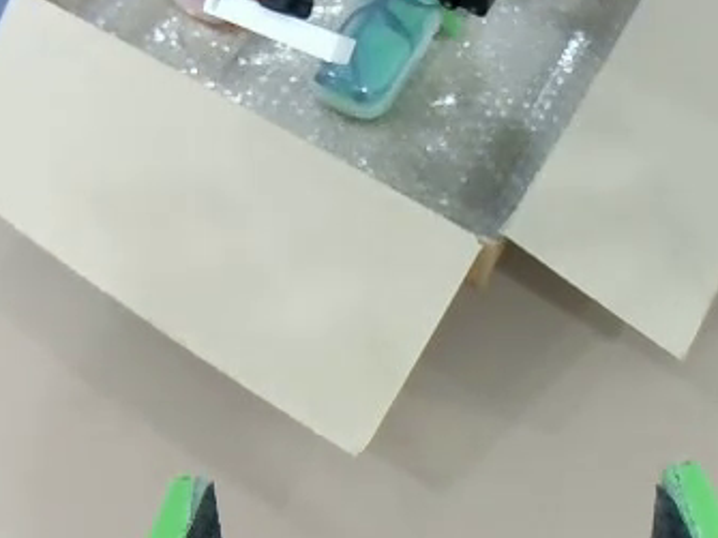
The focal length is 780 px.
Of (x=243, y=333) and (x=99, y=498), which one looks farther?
(x=99, y=498)

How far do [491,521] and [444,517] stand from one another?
0.093 feet

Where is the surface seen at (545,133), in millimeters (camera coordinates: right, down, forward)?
(117, -86, 478)

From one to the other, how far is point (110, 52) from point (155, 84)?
1.54 inches

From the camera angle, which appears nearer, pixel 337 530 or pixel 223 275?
pixel 223 275

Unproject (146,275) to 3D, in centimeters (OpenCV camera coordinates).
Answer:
(-11.8, 0.3, 42.1)

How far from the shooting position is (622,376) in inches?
17.89

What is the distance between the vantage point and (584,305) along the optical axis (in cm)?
46.7

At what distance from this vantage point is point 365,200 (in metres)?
0.392

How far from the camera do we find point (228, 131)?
41.0cm

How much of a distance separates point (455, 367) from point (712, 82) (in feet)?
0.747

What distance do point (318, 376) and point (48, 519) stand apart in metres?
0.227

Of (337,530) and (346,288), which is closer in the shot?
(346,288)

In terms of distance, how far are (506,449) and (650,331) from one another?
12.1cm

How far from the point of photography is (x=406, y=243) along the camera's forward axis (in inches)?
15.22

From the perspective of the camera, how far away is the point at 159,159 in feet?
1.376

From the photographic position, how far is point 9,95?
44.8cm

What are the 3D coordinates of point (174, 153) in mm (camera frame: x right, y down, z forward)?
(-102, -63, 417)

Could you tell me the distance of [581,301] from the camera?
46.8 cm

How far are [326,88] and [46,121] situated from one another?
18.0 centimetres

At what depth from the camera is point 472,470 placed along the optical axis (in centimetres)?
45.1
